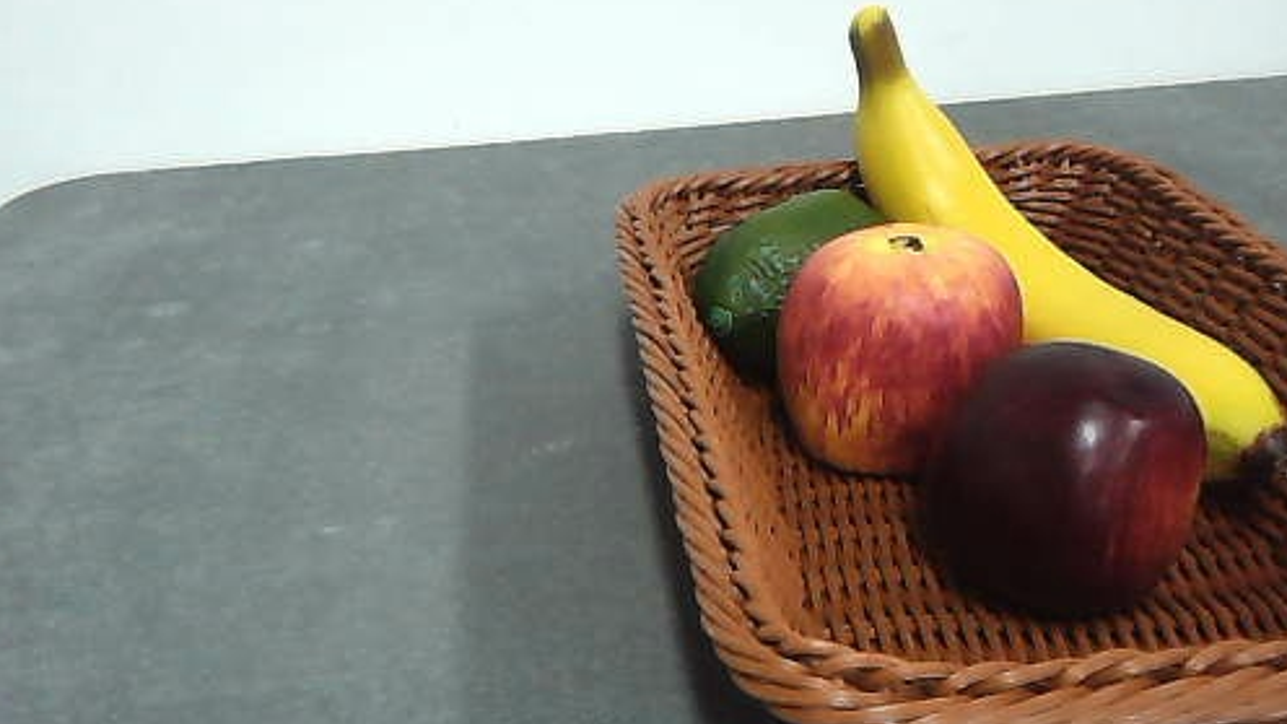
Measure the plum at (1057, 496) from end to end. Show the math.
Real span ≈ 6.6 cm
Edges: (1026, 610), (1099, 348)
Span in the image = √((1099 − 1026)² + (610 − 348)²) = 272 px
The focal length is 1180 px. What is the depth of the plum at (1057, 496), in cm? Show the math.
Distance = focal length × real span / span in the image = 1180 × 6.6 / 272 = 28.6 cm
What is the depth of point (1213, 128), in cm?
64.9
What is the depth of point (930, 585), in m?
0.311
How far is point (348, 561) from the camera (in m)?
0.355
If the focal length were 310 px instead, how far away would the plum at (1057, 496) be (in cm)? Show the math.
Distance = focal length × real span / span in the image = 310 × 6.6 / 272 = 7.5 cm
